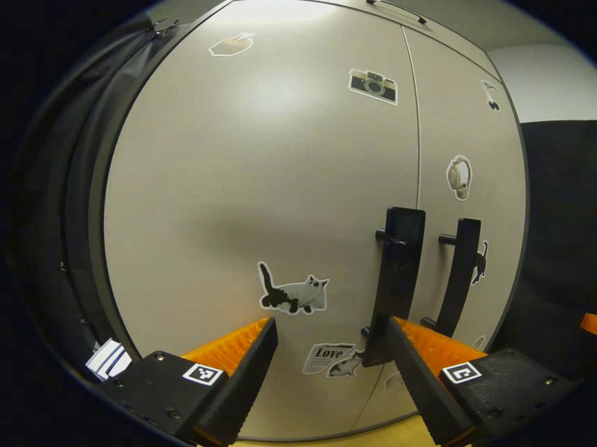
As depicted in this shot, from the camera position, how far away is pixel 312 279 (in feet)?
0.479

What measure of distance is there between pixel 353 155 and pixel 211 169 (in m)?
0.097

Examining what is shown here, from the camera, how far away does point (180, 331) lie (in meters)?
0.131

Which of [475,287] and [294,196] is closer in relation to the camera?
[294,196]

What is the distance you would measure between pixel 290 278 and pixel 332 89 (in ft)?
0.532

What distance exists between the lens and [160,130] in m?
0.120

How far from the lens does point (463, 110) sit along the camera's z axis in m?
0.167

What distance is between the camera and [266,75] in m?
0.130

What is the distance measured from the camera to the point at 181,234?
0.128m

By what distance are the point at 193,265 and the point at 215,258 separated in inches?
0.66

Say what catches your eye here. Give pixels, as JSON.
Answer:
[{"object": "sticker", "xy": [332, 355]}]

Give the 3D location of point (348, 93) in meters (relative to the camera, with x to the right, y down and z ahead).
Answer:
(0.035, -0.116, 0.141)

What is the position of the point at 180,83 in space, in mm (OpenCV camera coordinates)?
(-97, -120, 118)

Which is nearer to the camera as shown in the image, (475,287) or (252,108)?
(252,108)

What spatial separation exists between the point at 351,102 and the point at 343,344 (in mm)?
223

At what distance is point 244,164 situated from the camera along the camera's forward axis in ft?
0.435

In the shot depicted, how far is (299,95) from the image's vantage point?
13.5 cm
